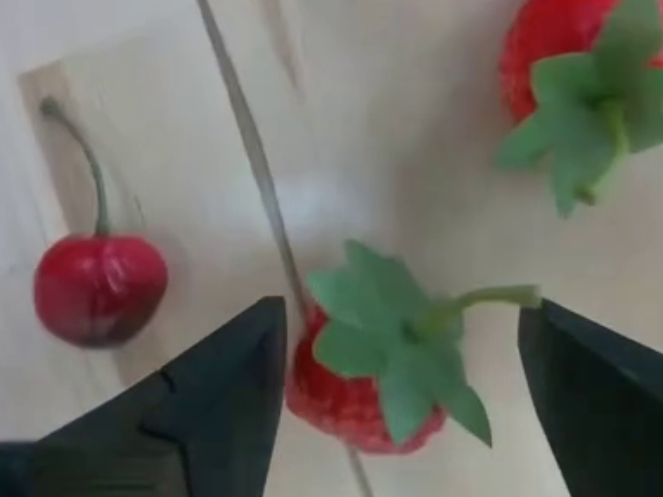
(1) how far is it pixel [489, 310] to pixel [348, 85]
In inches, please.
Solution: 2.2in
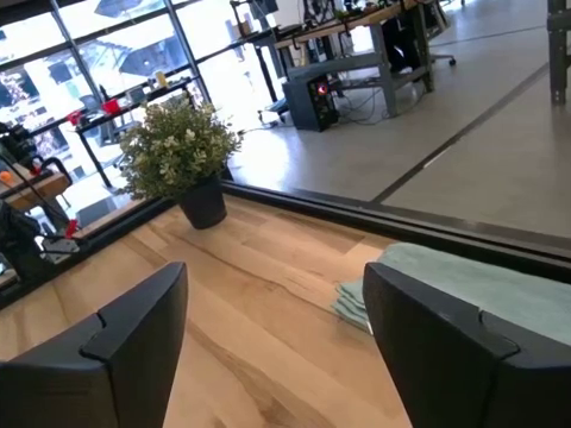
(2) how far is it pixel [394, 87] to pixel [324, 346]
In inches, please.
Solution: 111.4in
